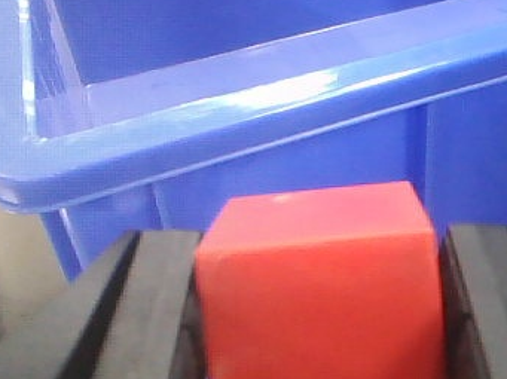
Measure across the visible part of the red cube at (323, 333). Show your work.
Real size ≈ 3.4 cm
Endpoints: (204, 344), (443, 323)
Size in pixels = √((443 − 204)² + (344 − 323)²) = 240 px
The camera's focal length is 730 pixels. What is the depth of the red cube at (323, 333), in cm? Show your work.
Distance from the camera = focal length × real size / size in pixels = 730 × 3.4 / 240 = 10.3 cm
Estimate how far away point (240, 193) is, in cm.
25.8
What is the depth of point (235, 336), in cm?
10.3
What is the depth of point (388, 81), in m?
0.248
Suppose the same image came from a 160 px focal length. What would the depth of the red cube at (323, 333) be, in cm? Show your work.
Distance from the camera = focal length × real size / size in pixels = 160 × 3.4 / 240 = 2.3 cm
